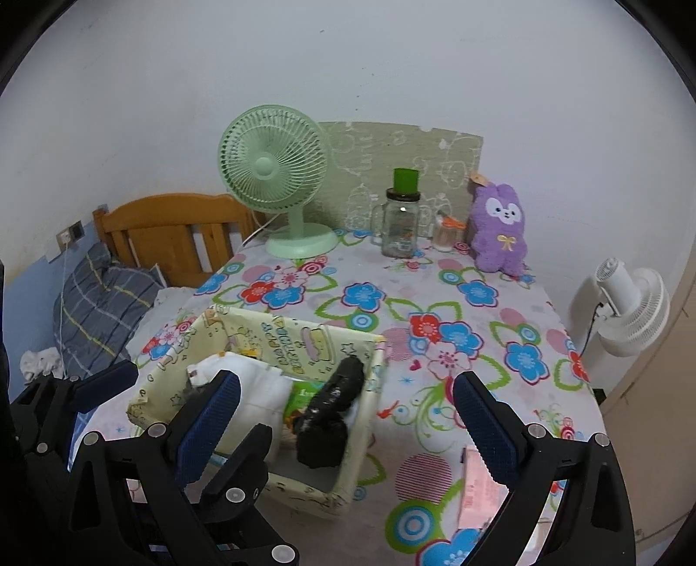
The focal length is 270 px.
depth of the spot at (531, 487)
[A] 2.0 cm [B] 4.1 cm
[B]
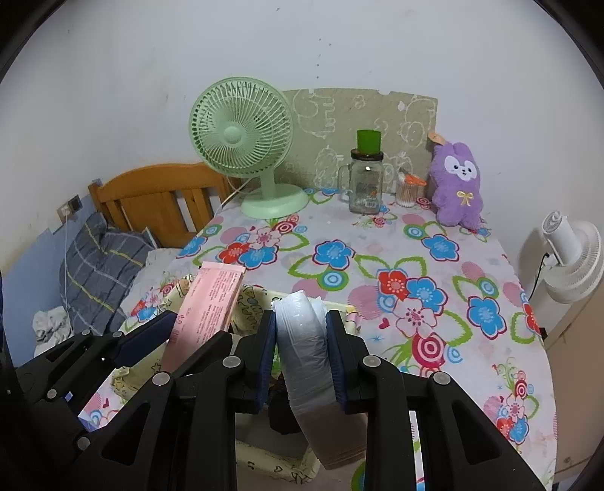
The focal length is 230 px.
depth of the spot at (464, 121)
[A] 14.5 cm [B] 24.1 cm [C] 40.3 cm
[C]
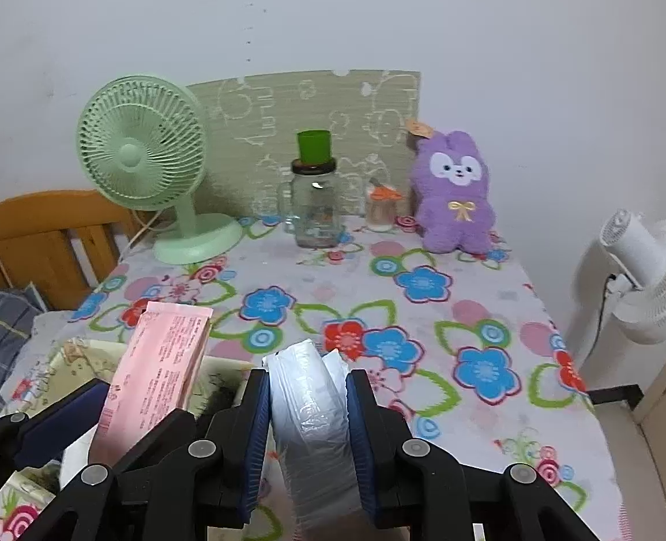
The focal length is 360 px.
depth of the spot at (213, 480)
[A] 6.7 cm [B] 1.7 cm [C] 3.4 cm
[A]
